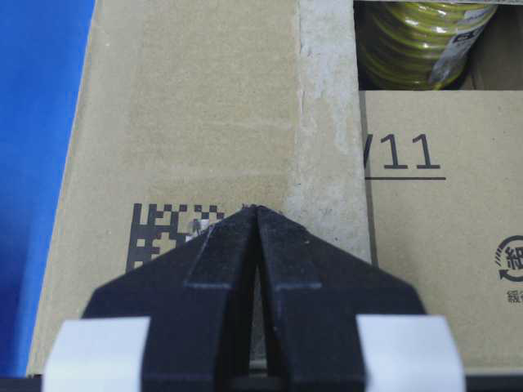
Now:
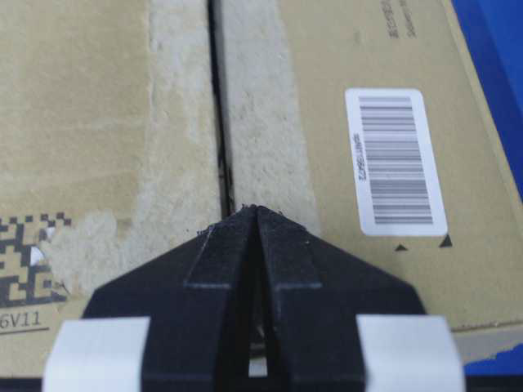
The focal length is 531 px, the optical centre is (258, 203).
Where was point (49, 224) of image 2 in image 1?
[203, 216]
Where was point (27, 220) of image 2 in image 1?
[181, 209]
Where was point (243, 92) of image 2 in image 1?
[391, 108]
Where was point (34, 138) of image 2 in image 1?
[187, 129]
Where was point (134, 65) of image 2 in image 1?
[284, 68]
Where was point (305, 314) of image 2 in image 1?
on the gripper
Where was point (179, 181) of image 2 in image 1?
[328, 189]
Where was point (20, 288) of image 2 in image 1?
hidden
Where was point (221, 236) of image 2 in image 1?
on the gripper
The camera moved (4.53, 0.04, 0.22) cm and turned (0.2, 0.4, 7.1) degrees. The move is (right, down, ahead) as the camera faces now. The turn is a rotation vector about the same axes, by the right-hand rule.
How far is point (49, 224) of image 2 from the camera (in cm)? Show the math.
In image 1: (203, 216)
Lens distortion: small
Corrected for the turn = (203, 216) rotated by (-0.2, -0.4, -7.1) degrees = (201, 225)
Shift in x = 201 − 49 = 152 px
Pixels from centre = 201 − 258 = -57 px
Depth = (focal length × move right − pixels from centre × move ahead) ÷ shift = (531 × 4.53 − (-57) × 0.22) ÷ 152 = (2405.43 − (-12.54)) ÷ 152 = 2417.97 ÷ 152 = 15.9 cm
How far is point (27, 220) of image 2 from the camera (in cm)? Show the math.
In image 1: (181, 209)
Lens distortion: small
Corrected for the turn = (181, 209) rotated by (-0.2, -0.4, -7.1) degrees = (179, 221)
Shift in x = 179 − 27 = 152 px
Pixels from centre = 179 − 258 = -79 px
Depth = (focal length × move right − pixels from centre × move ahead) ÷ shift = (531 × 4.53 − (-79) × 0.22) ÷ 152 = (2405.43 − (-17.38)) ÷ 152 = 2422.81 ÷ 152 = 15.9 cm
